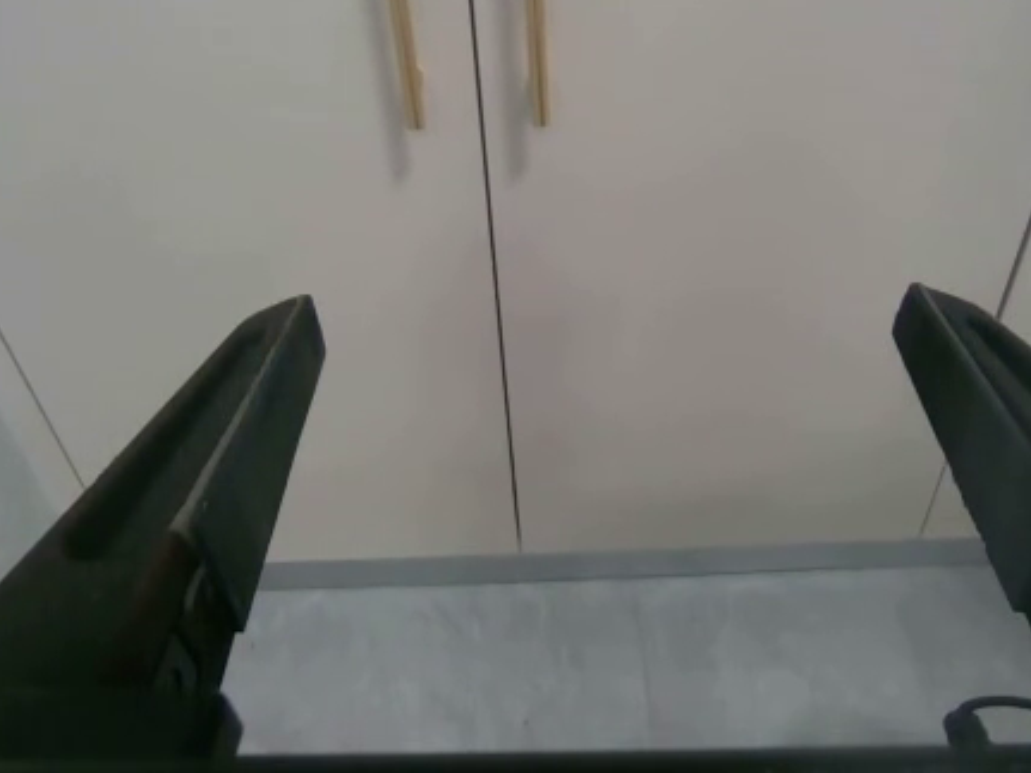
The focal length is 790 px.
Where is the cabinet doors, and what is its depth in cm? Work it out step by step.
Position in the image: (773, 223)
Endpoints: (501, 230), (1020, 230)
Span in the image = 1020 - 501 = 519 px
True span ≈ 39.0 cm
Depth = focal length × true span / span in the image = 790 × 39.0 / 519 = 59.4 cm
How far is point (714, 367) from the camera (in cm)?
65.5
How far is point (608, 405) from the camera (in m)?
0.68
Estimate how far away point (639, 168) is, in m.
0.55
